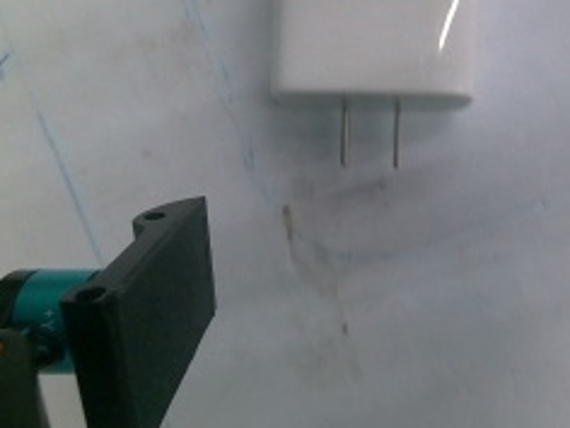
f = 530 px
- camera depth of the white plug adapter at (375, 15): 12.4 centimeters
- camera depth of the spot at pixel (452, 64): 12.2 centimeters
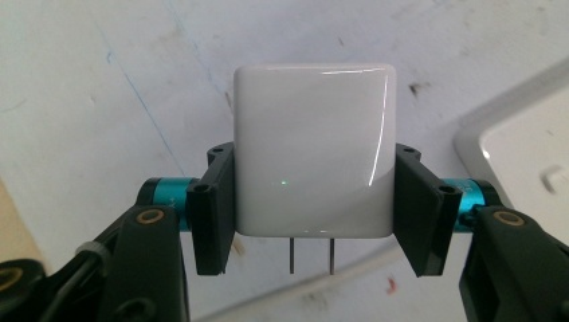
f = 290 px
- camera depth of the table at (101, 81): 22.0 centimeters
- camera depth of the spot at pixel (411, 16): 19.7 centimeters
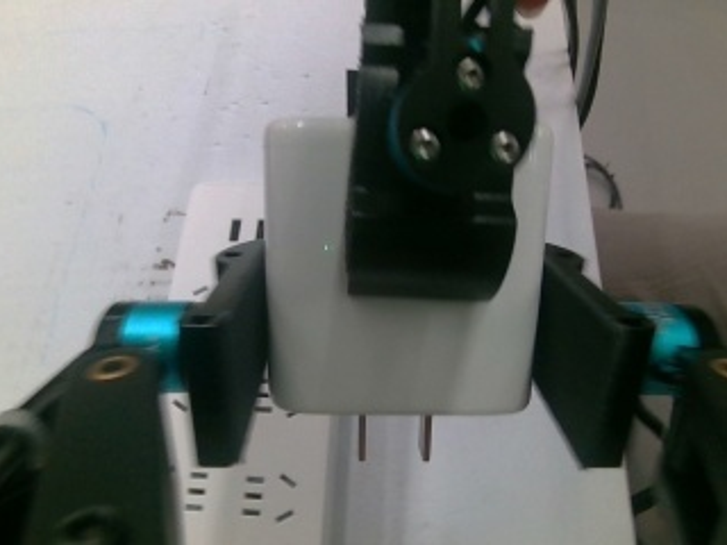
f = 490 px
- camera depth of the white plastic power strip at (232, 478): 20.8 centimeters
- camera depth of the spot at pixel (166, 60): 34.0 centimeters
